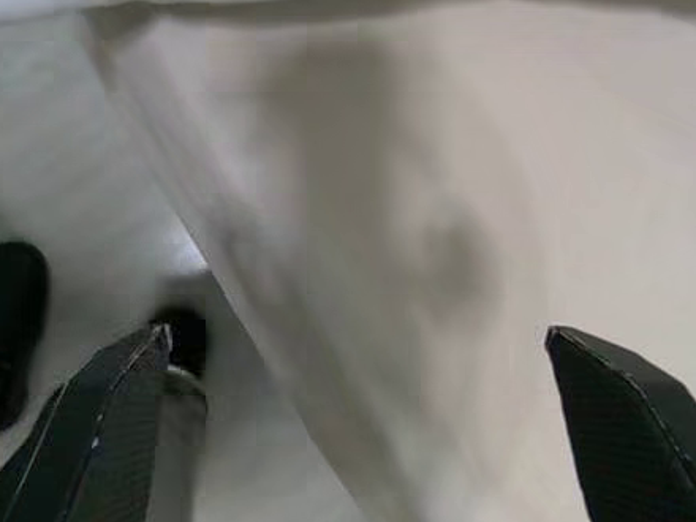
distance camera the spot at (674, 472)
7.7 cm.

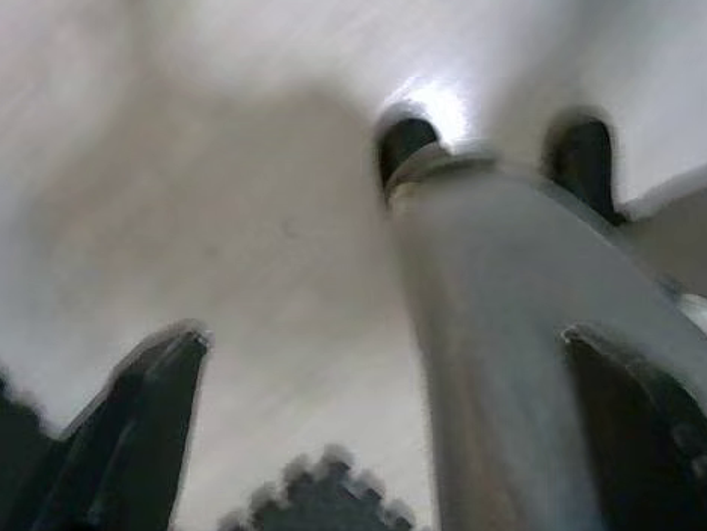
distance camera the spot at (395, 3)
54.1 cm.

